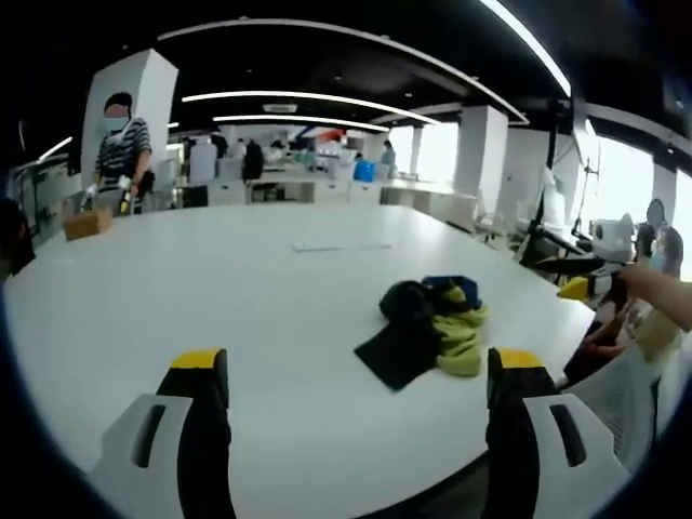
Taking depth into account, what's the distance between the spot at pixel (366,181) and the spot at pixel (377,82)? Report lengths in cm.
roughly 246.3cm
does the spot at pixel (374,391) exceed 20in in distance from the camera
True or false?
False.
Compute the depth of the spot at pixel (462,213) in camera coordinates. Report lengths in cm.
Somewhere near 325.4cm.
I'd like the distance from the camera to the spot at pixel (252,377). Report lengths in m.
0.243m from the camera.
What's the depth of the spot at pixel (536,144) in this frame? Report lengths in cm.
The spot at pixel (536,144) sits about 301.6cm away.
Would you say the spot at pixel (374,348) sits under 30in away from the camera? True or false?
True.
